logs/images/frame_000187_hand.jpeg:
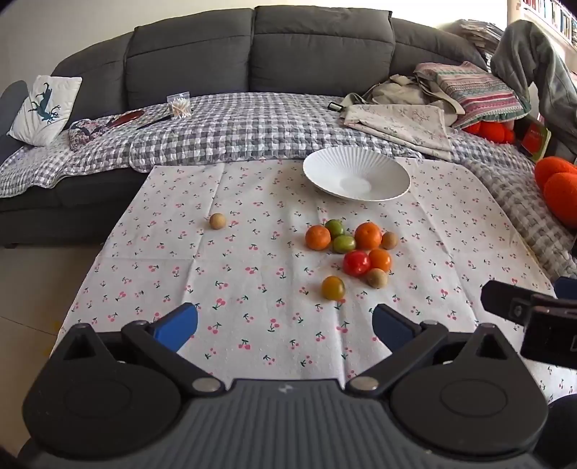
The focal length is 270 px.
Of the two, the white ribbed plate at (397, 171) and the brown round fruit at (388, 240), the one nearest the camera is the brown round fruit.
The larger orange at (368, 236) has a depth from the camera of 15.0 inches.
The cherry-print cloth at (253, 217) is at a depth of 18.3 inches.
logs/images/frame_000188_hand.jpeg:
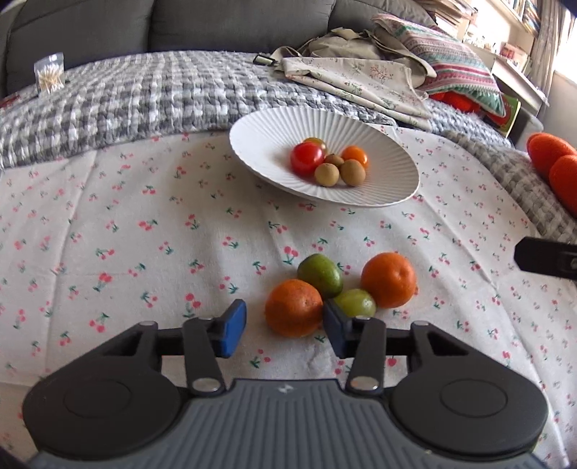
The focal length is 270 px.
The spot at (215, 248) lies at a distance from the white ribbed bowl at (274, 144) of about 6.3 inches.
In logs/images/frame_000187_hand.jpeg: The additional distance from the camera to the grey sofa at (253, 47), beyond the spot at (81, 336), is 32.7 inches.
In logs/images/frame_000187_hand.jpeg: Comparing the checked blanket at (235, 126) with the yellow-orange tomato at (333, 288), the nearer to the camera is the yellow-orange tomato.
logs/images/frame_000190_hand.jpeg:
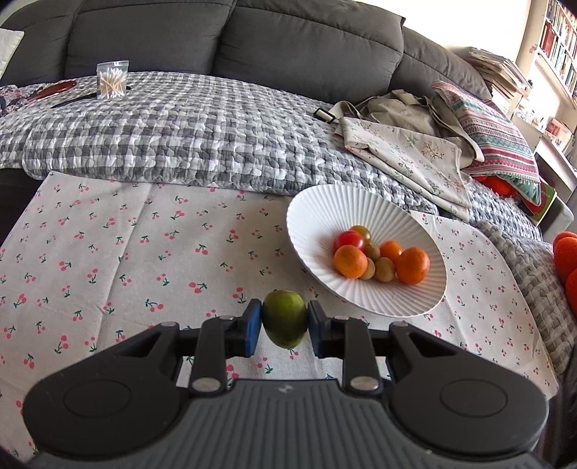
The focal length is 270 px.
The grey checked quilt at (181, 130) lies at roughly 13.8 inches from the camera.
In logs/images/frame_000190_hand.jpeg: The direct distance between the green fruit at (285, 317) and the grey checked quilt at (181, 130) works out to 13.2 inches.
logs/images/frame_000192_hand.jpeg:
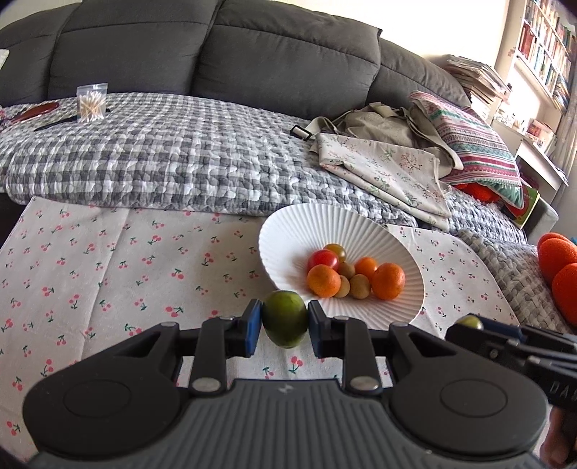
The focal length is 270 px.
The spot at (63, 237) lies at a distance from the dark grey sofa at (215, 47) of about 29.1 inches.
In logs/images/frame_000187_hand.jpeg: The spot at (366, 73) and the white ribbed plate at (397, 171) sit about 25.5 inches from each other.
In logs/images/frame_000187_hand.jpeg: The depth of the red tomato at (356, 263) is 13.7 inches.
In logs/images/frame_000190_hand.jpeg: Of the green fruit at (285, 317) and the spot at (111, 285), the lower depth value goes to the green fruit at (285, 317).
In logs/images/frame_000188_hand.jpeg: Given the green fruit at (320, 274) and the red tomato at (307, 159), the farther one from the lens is the red tomato.
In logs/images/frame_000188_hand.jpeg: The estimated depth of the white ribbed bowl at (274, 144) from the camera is 12.0 inches.
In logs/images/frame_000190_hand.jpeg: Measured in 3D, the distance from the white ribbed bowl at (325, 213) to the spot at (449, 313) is 8.6 inches.
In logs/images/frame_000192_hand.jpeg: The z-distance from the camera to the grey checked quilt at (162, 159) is 14.0 inches.
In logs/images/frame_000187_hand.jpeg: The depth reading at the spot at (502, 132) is 25.6 inches.
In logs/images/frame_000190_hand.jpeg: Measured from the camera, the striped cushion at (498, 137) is 20.9 inches away.
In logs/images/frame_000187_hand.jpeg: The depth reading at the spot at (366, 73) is 34.7 inches.
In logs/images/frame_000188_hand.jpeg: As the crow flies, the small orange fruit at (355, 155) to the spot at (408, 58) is 18.8 inches.
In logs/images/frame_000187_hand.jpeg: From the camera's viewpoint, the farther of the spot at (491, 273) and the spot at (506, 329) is the spot at (491, 273).
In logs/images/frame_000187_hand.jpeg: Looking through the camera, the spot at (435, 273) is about 13.9 inches away.
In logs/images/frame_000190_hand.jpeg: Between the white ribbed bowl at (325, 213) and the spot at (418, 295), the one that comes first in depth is the spot at (418, 295).
